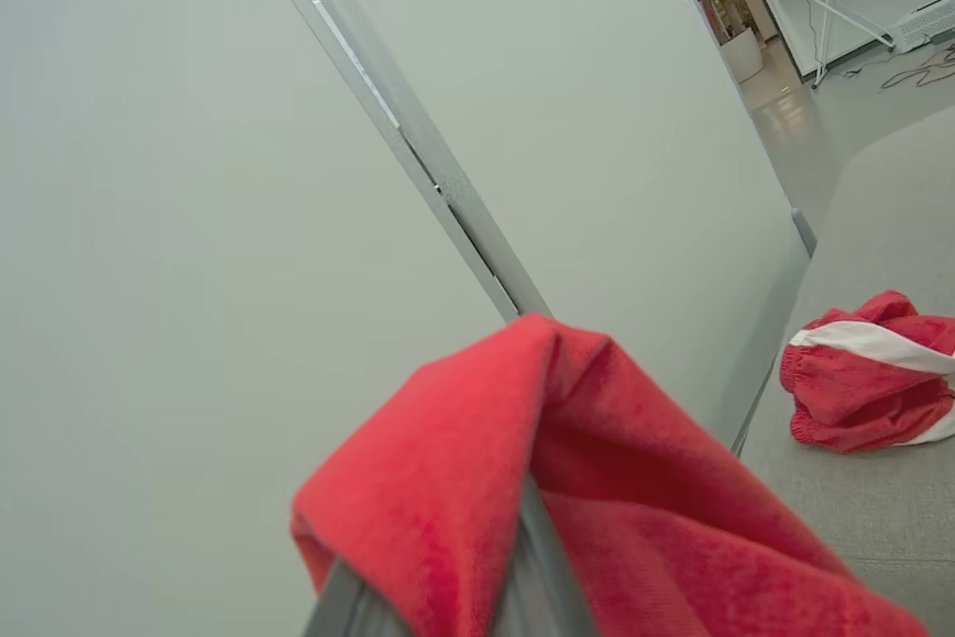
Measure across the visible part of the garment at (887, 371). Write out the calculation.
True span ≈ 13.4 cm
Endpoints: (879, 295), (896, 445)
Span in pixels = √((896 - 879)² + (445 - 295)²) = 151 px
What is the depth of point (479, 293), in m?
0.698
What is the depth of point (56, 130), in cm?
43.0
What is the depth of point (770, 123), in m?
3.037
